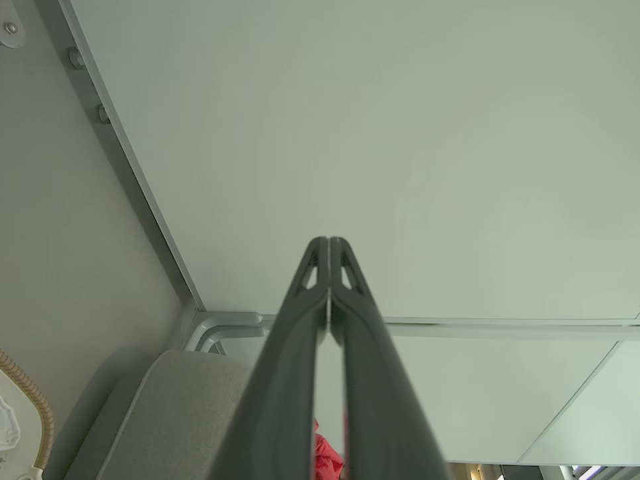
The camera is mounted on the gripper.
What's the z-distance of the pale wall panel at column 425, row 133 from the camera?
approx. 54.2 cm
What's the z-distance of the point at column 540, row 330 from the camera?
approx. 81.0 cm
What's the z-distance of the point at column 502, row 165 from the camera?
approx. 55.8 cm
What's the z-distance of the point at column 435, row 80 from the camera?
approx. 48.7 cm
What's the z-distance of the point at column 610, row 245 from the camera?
approx. 63.3 cm
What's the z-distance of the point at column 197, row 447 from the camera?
approx. 53.2 cm
